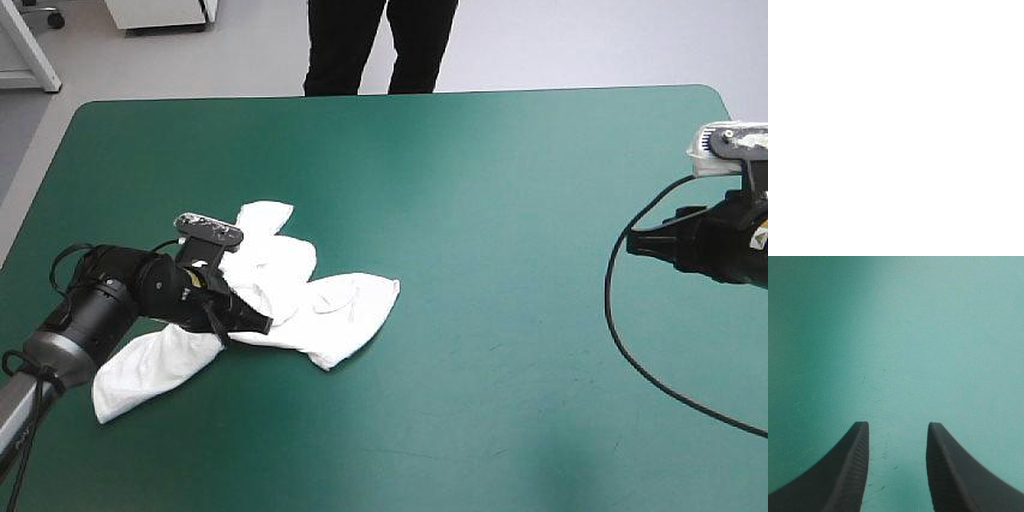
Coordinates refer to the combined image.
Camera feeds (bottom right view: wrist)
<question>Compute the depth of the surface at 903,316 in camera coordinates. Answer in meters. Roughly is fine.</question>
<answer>Somewhere near 0.48 meters.</answer>
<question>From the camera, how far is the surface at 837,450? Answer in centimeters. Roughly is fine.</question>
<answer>I'd estimate 9 centimeters.</answer>
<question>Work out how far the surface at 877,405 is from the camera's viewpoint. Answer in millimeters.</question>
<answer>428 millimeters or so.</answer>
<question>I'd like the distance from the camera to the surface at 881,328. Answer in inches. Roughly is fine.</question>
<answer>Maybe 19 inches.</answer>
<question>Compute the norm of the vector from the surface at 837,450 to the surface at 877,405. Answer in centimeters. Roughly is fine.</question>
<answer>34 centimeters</answer>
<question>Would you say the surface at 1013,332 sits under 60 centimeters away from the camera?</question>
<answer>yes</answer>
